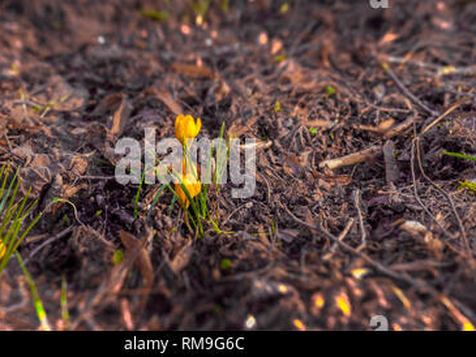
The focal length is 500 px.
Q: For the log: distance between the dry plant stem at (447, 199) and the small twig at (382, 267)? I need it in centimeters. A rough figure will do.
A: 11 cm
Q: The dry plant stem at (447, 199) and the small twig at (382, 267): which is further from the camera?
A: The dry plant stem
Q: How far away does the sunlit grass blade at (34, 296) sit from the point where this was shot? I need it in centimeters. A rough figure will do.
A: 39 cm
